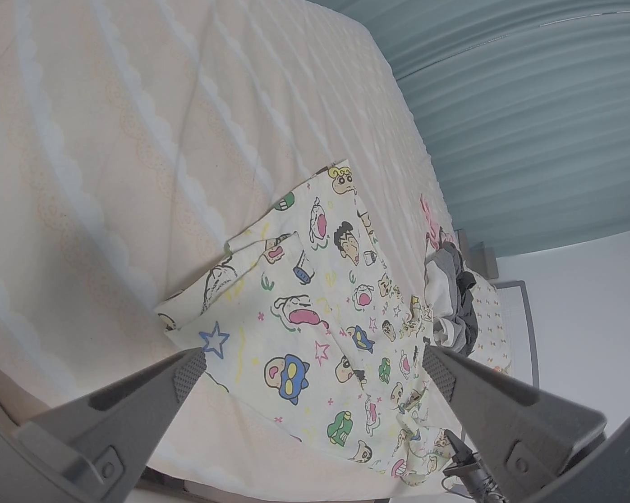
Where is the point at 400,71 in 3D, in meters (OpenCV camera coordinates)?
(0.501, -1.040, 1.090)

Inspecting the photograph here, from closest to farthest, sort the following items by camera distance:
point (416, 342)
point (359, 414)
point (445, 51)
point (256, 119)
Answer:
point (256, 119)
point (359, 414)
point (416, 342)
point (445, 51)

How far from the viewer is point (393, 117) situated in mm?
726

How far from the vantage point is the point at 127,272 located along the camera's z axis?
12.4 centimetres

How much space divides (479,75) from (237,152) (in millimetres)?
1515

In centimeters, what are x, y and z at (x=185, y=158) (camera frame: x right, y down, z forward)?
(-10.5, -7.4, 16.6)

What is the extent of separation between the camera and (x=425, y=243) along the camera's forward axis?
2.347 feet

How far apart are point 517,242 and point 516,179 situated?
0.659m

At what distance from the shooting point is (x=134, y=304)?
4.87 inches

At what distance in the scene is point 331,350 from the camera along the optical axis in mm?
240

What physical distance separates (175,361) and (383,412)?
0.365m

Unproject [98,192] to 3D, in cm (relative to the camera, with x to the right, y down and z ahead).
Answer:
(-13.9, -3.5, 11.4)

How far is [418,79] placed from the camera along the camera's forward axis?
42.92 inches

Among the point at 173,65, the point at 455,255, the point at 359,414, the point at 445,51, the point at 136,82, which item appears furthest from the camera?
the point at 445,51

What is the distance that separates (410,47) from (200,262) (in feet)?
5.011

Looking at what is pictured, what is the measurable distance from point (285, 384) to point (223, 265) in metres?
0.118

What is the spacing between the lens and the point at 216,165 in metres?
0.188

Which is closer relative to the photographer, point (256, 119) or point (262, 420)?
point (262, 420)

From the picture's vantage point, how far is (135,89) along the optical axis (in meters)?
0.132

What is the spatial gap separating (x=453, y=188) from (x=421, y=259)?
121.7 centimetres

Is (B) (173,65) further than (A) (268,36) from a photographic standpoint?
No

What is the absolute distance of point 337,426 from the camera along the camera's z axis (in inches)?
9.33

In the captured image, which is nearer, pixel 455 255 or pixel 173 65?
pixel 173 65
